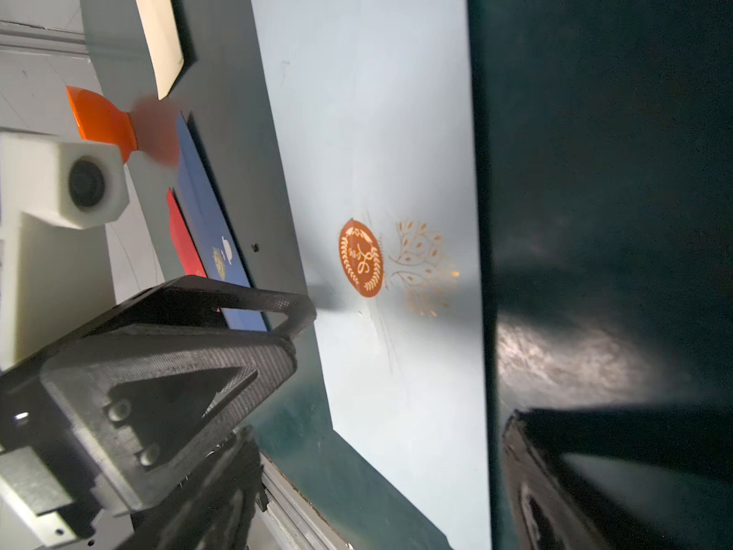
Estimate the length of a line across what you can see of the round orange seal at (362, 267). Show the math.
Actual size ≈ 3.1 cm
Edge pixels: (351, 220), (370, 296)
Apparent size = √((370 − 351)² + (296 − 220)²) = 78 px
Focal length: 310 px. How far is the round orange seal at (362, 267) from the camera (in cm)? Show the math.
Distance = focal length × actual size ÷ apparent size = 310 × 3.1 ÷ 78 = 12.3 cm
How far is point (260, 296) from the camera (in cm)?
15.1
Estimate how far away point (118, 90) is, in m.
0.468
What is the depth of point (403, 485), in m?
0.148
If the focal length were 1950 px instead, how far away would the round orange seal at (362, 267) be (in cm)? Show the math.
Distance = focal length × actual size ÷ apparent size = 1950 × 3.1 ÷ 78 = 77.5 cm
